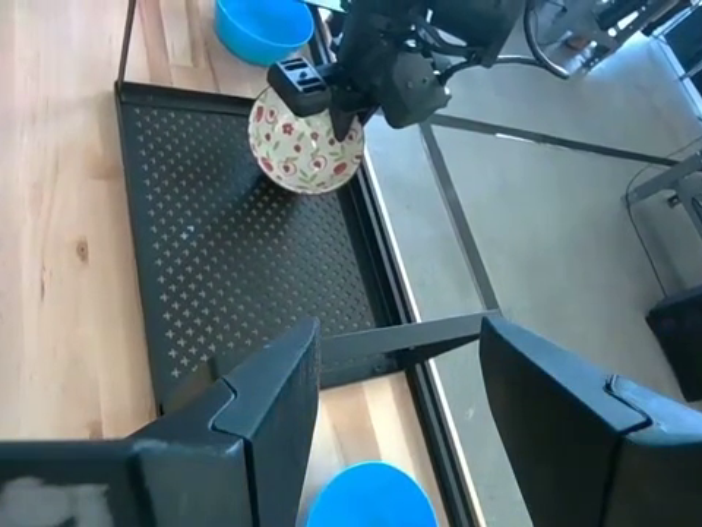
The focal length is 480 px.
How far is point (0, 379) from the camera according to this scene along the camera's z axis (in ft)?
1.067

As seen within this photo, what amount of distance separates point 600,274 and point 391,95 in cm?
227.5

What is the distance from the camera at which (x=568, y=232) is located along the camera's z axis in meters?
2.342

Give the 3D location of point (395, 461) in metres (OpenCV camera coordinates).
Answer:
(0.041, 0.182, 0.437)

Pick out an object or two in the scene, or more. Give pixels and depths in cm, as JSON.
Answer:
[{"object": "blue bowl", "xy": [369, 502], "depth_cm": 38.7}]

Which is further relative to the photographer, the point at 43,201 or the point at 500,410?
the point at 43,201

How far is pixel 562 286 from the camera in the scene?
83.39 inches

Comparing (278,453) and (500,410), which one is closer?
(278,453)

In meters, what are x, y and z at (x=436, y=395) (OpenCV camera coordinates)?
(0.085, 0.130, 0.467)

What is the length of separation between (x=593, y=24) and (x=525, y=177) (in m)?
1.584

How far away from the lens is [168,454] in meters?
0.039

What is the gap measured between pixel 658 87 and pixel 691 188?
188.4cm

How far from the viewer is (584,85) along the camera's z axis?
10.628ft

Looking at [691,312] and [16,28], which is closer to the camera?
[16,28]

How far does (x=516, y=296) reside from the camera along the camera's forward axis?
1.930 metres

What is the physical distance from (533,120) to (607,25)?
1195mm

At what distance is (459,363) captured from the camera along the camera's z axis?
1620 millimetres

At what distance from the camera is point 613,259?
244.2 cm
